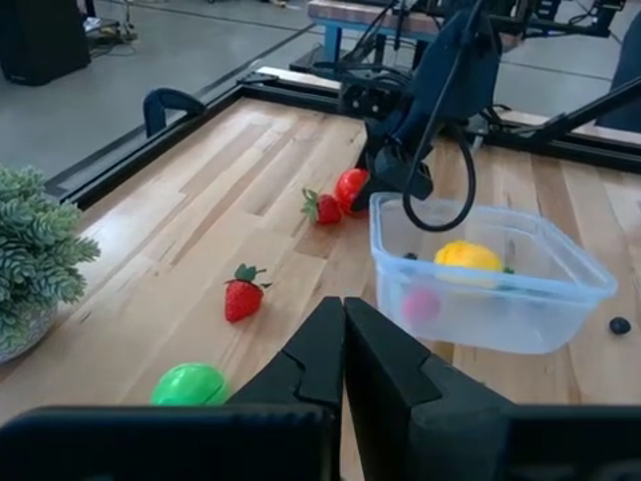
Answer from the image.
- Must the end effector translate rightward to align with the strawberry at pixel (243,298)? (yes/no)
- No
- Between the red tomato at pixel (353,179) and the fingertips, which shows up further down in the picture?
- The fingertips are further down in the picture.
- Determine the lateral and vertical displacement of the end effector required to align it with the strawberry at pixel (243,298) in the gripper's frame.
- Go 6.7 centimeters left and 11.2 centimeters down.
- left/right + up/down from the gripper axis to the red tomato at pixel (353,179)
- It's 3.6 centimeters right and 4.2 centimeters down in the gripper's frame.
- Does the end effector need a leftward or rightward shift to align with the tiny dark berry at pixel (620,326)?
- Right, as far as I can tell.
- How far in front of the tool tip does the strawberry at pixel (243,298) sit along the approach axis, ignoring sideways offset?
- That'd be 23.1 centimeters.
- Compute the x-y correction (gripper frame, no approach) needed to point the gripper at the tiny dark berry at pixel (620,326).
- Shift 26.6 centimeters right and 14.4 centimeters down.
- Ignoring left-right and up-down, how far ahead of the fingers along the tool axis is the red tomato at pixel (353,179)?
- It's 38.7 centimeters.
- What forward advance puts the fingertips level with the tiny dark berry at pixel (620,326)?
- 24.0 centimeters more.
